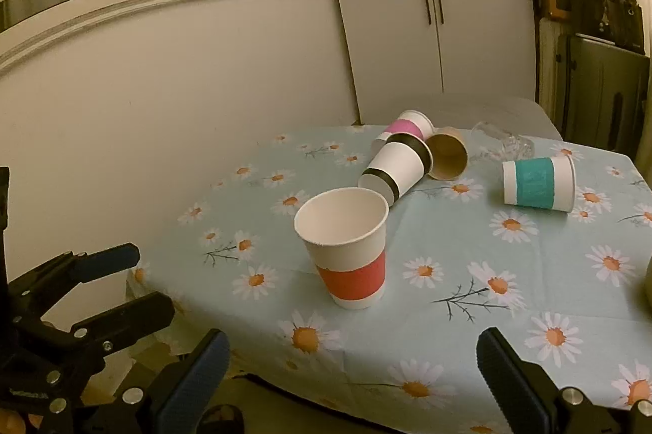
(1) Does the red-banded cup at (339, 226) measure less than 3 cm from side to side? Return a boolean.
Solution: false
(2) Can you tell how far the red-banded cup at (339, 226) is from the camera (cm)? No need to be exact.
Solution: 25 cm
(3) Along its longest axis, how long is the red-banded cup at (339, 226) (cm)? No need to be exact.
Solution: 10 cm
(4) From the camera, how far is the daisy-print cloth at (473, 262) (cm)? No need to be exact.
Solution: 29 cm
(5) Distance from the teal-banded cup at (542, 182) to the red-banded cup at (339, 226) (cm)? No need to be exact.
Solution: 24 cm
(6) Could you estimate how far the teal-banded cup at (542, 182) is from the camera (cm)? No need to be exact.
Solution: 30 cm
